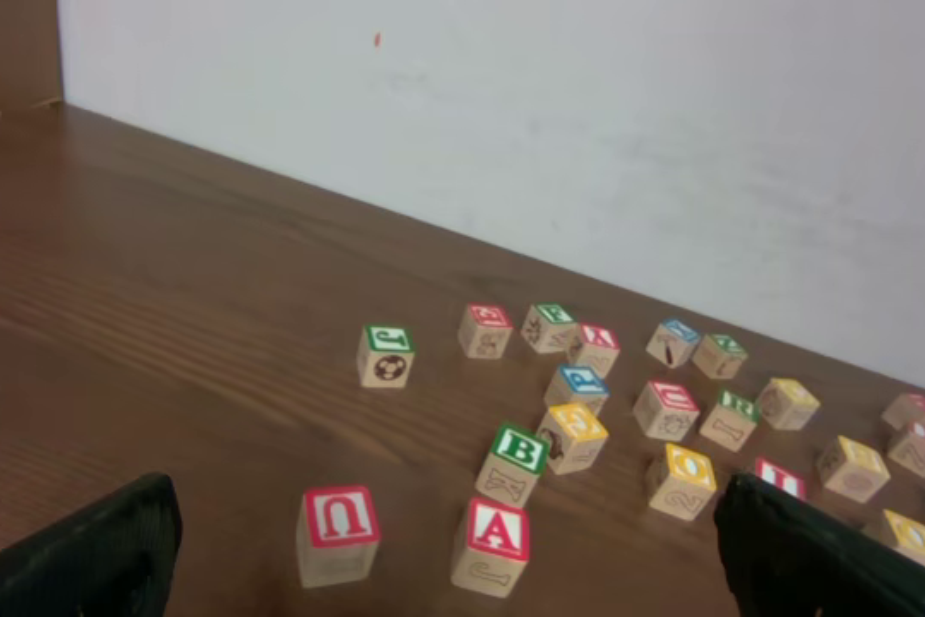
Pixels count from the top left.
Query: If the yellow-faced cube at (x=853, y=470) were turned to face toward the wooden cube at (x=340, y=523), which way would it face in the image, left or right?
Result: left
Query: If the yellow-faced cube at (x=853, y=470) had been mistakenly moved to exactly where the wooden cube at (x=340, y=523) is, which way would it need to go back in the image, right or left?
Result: right
